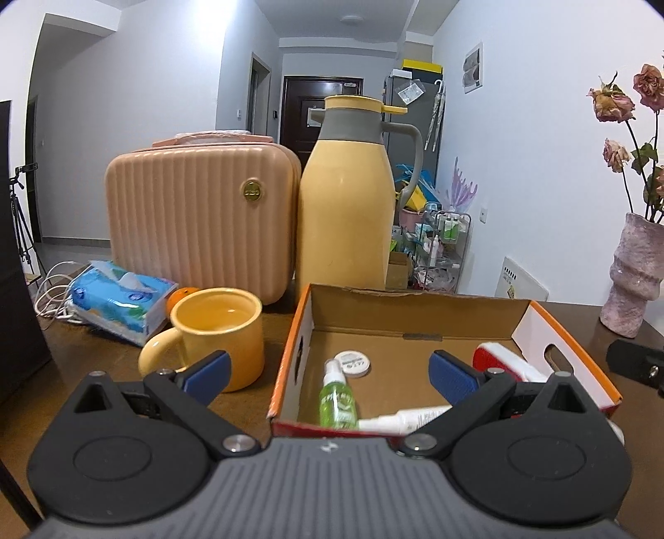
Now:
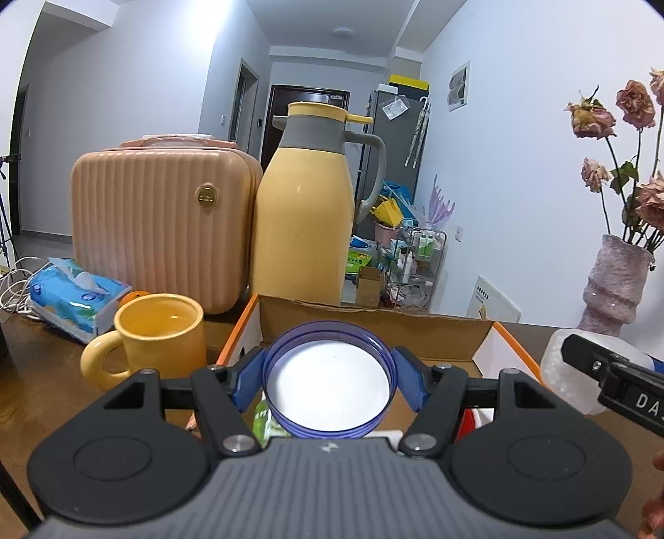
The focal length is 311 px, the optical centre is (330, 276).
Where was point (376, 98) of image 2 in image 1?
[391, 83]
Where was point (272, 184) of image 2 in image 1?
[315, 176]
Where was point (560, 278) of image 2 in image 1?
[586, 257]
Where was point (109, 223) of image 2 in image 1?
[150, 223]
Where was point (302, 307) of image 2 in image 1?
[352, 294]
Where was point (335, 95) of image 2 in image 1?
[348, 83]
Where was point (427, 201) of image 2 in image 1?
[449, 183]
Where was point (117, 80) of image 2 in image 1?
[128, 83]
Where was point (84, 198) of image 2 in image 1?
[121, 200]
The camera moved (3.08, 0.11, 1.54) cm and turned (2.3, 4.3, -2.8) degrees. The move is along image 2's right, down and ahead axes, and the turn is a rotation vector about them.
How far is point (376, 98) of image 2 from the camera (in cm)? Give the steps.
In image 1: (391, 83)
Lens distortion: too large to triangulate
Depth by eye ≈ 256.0 cm
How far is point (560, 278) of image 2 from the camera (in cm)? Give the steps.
In image 1: (586, 257)
Lens distortion: too large to triangulate
Depth by eye ≈ 84.2 cm
